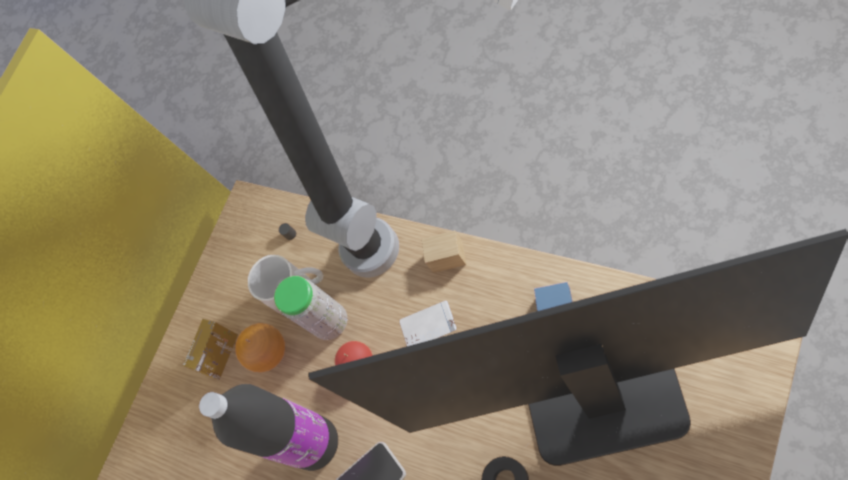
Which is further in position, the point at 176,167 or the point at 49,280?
the point at 176,167

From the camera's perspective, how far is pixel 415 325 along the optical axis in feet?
4.296

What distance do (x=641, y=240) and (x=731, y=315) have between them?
1.070 meters

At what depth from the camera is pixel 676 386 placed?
1139mm

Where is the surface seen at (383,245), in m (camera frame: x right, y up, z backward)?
(-0.069, -0.009, -1.347)

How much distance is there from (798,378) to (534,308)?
82.3 cm

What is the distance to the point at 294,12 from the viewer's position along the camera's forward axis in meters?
2.628

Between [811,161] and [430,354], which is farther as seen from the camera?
[811,161]

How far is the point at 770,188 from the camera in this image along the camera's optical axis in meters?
1.916

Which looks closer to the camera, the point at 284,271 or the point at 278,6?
the point at 278,6

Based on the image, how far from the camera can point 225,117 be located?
100.09 inches

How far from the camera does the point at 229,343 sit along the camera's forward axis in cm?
138.8

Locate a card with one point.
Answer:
[428,324]

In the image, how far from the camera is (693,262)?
190.5cm

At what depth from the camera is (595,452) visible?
1138 millimetres

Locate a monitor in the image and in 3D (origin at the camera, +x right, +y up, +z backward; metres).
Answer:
(579, 344), at (0.179, -0.120, -0.916)

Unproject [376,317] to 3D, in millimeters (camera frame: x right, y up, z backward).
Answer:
(-80, -130, -1338)

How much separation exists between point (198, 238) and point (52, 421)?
44.0 centimetres

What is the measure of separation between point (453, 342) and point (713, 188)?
133.5cm
